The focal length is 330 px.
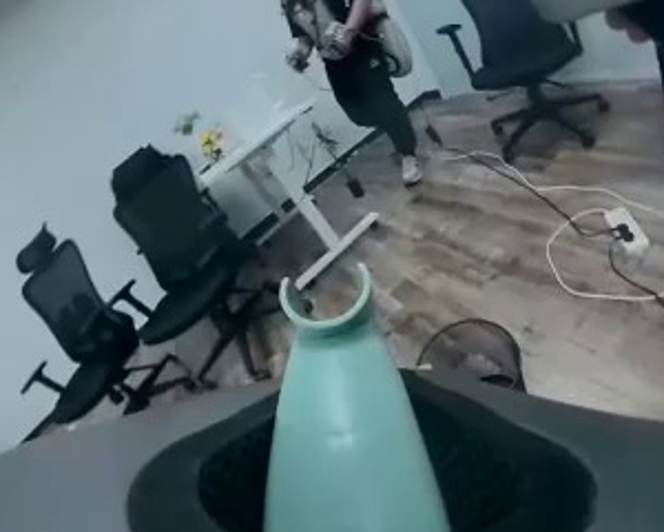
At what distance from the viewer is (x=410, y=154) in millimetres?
1899

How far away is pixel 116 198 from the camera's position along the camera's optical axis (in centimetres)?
161.1

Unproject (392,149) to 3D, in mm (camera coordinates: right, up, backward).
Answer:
(471, 896, -2447)

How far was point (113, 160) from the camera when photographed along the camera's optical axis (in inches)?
85.17

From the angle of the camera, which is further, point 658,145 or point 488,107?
point 488,107

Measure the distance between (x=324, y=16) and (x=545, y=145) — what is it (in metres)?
1.305

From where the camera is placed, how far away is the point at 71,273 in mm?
1582

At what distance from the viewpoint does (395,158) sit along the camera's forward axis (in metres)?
2.318

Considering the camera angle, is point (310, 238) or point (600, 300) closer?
point (600, 300)

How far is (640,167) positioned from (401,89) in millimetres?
2231

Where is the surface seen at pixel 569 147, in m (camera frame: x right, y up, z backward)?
(1.141, 0.535, -1.307)

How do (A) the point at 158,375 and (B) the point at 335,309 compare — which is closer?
(B) the point at 335,309

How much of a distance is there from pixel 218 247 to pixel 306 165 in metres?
1.483

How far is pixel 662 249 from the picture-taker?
75.6 centimetres

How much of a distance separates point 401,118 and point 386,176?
1.543 feet

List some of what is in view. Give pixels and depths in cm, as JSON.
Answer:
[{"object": "trash can", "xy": [468, 349], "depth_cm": 98.4}]

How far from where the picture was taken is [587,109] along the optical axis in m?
1.397

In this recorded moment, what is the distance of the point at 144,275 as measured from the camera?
252.2 cm
